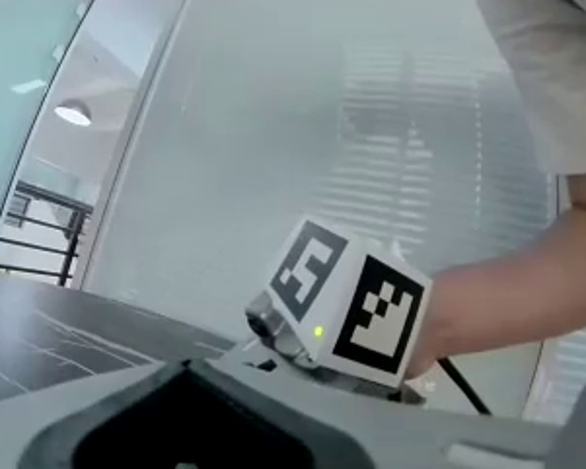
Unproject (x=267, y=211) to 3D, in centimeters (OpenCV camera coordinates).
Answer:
(-5.7, -5.4, 68.7)

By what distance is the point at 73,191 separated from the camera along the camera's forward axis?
1.63 metres

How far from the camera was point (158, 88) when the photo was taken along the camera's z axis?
85.5 cm

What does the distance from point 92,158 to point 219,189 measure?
57.34 inches

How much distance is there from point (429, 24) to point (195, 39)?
2.367ft

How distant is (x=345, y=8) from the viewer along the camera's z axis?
741 mm

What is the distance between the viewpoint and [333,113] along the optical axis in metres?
0.69

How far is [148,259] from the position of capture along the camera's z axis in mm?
734

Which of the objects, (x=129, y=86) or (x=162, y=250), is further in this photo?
(x=129, y=86)

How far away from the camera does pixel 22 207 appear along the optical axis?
1386mm

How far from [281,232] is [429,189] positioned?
32.2cm

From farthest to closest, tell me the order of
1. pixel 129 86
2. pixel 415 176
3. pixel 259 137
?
pixel 129 86 → pixel 259 137 → pixel 415 176

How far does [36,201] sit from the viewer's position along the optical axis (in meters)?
1.48

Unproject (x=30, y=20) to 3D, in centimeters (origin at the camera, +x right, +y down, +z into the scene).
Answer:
(-135.8, -125.4, 96.0)

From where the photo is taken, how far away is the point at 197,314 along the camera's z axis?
2.214 ft

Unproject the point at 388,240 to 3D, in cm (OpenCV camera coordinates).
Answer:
(19.3, 1.2, 62.1)

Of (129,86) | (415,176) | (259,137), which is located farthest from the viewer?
(129,86)

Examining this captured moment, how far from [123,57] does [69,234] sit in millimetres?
1322

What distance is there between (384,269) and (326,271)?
28 mm

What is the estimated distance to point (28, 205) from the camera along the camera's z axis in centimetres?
140.6

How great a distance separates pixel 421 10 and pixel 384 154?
440mm

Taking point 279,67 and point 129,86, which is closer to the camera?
point 279,67

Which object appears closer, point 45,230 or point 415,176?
point 415,176
